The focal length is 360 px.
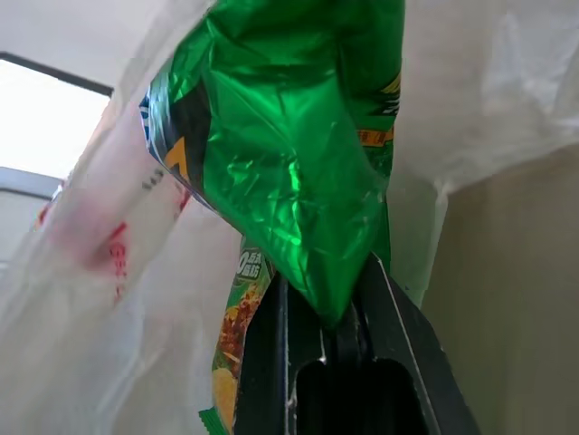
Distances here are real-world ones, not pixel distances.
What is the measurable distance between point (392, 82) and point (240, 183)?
46 mm

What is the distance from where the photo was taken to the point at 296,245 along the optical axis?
62mm

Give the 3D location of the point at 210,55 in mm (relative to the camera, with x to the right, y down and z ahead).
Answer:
(-14, -31, 69)

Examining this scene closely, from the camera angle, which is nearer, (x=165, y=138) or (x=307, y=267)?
(x=307, y=267)

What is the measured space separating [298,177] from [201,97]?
0.094 feet

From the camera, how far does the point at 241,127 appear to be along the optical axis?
6.7 centimetres

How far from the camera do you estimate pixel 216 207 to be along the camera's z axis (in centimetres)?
7.7

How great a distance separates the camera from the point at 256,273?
12.3 cm

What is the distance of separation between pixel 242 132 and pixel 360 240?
1.17 inches

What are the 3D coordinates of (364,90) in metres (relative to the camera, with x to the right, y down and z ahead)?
(0.018, -0.029, 0.083)

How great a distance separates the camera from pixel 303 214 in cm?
6.2

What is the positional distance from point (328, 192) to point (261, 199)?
0.012m

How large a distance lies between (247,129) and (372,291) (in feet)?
0.127

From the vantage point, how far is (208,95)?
0.071 meters

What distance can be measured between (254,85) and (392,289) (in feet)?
0.154

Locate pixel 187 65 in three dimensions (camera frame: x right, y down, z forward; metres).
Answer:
(-0.021, -0.032, 0.076)

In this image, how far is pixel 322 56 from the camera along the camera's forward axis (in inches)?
2.61

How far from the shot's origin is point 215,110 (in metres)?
0.070

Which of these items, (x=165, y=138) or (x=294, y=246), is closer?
(x=294, y=246)

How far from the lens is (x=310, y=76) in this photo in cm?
6.5
